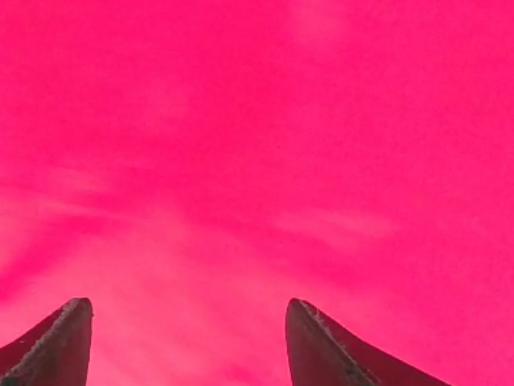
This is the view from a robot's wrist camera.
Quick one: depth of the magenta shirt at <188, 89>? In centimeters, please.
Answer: 22.3 cm
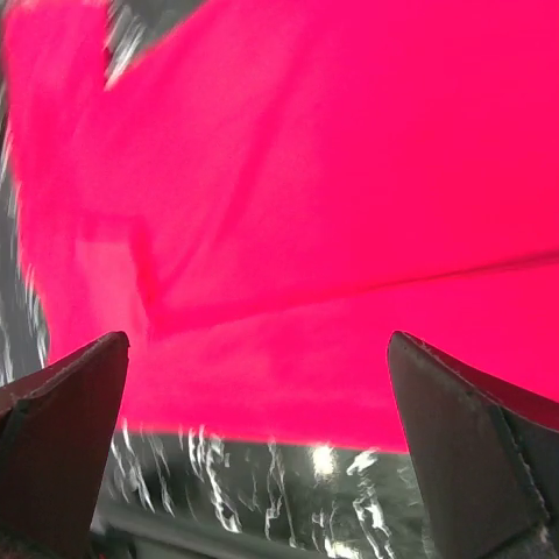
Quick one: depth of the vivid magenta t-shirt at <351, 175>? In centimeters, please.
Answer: 28.1 cm
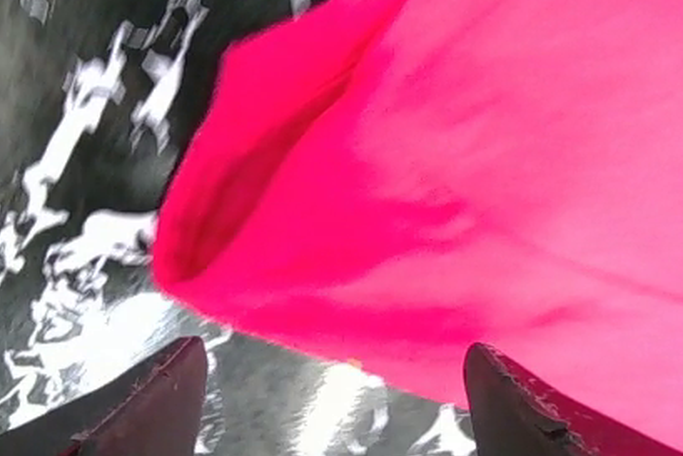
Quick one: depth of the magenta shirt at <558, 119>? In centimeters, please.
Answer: 20.6 cm
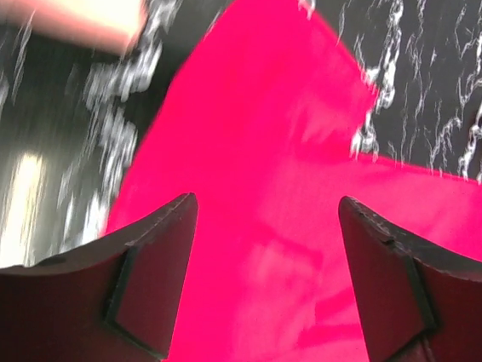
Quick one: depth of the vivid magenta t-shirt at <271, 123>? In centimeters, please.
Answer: 34.7 cm
